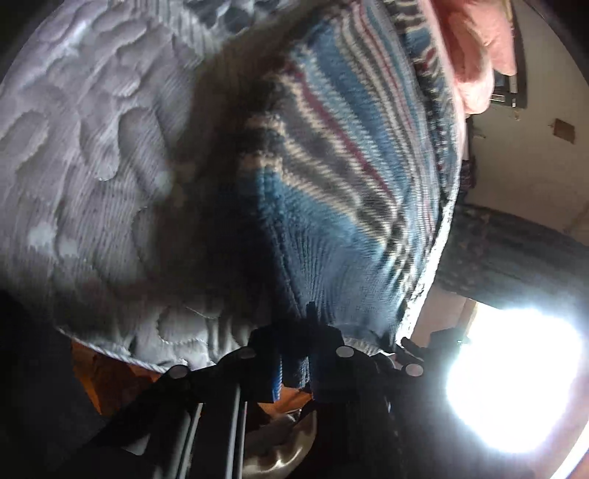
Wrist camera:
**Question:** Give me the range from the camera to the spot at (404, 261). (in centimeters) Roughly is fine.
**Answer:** 31 cm.

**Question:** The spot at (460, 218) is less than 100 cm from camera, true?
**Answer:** No.

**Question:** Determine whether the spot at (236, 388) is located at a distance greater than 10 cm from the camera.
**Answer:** No.

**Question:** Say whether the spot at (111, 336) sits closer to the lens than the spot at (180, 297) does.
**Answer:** Yes.

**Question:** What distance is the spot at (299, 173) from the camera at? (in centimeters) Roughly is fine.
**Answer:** 13 cm.

